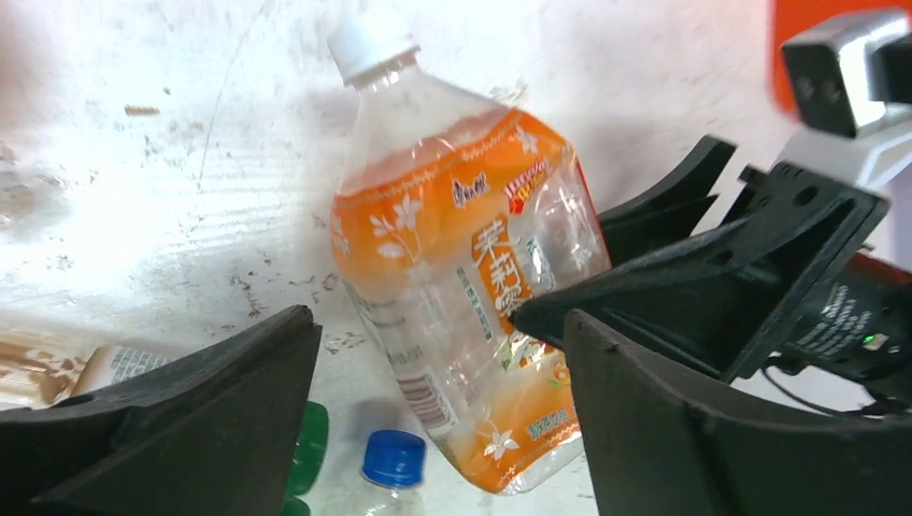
As for the bottle at <467, 233> and the blue cap at <397, 448>, the farther away is the blue cap.
Side to side, the width of the blue cap at <397, 448> is about 3 cm.
Straight-line distance, the blue cap at <397, 448> to the bottle at <467, 233>: 11 cm.
